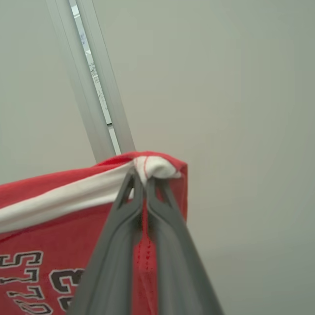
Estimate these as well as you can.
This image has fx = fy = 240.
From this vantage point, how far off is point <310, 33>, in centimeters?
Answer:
37 cm
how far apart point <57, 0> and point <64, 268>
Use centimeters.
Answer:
46 cm
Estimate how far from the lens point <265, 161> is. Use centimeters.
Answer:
41 cm
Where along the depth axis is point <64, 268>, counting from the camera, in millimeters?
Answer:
145 mm
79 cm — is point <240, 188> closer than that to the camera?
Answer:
Yes
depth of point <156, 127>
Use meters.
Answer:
0.43 m
